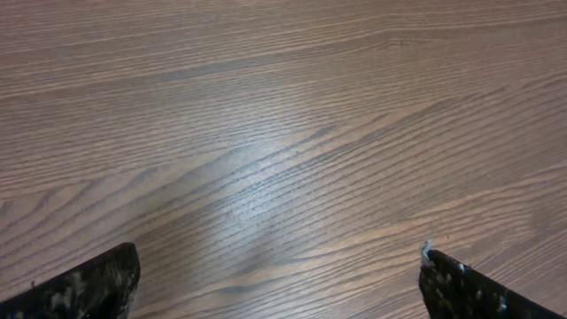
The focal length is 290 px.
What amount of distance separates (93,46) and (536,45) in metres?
0.572

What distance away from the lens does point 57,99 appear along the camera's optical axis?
0.263m

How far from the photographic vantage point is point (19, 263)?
235 mm

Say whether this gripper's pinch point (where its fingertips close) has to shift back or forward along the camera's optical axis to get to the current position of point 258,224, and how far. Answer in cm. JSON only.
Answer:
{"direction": "forward", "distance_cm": 18.8}

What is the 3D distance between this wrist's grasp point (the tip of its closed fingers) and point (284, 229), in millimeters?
196

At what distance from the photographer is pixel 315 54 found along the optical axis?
33.1 centimetres

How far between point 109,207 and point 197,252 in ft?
0.288

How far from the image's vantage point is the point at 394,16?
0.367 metres

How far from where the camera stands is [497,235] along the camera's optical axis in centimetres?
34.2

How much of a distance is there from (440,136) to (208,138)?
0.273 m

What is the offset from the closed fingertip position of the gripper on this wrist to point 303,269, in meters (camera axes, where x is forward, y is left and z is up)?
(0.190, -0.020, -0.075)

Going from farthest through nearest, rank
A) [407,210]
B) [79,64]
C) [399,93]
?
[399,93]
[407,210]
[79,64]

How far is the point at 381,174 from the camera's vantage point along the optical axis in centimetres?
32.2

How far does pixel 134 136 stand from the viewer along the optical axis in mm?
272

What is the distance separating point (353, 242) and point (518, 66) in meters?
0.350

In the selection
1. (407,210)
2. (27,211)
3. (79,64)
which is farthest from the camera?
(407,210)

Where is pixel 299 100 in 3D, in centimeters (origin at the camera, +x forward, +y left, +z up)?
(31.6, -1.6, 6.5)

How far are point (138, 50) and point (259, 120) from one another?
139mm

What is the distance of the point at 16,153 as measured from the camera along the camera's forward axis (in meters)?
0.248

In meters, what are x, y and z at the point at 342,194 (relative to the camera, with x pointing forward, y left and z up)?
(0.308, -0.062, -0.036)

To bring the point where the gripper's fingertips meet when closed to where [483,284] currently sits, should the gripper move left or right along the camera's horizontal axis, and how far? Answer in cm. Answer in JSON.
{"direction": "right", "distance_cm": 5.0}

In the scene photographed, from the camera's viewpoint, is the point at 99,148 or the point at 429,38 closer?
the point at 99,148

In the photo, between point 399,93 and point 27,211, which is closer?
point 27,211

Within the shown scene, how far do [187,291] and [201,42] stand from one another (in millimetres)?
246

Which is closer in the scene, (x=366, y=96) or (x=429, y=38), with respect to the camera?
(x=366, y=96)

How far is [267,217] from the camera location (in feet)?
0.939

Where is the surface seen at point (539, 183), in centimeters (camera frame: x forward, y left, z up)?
(37.0, -33.2, -3.1)
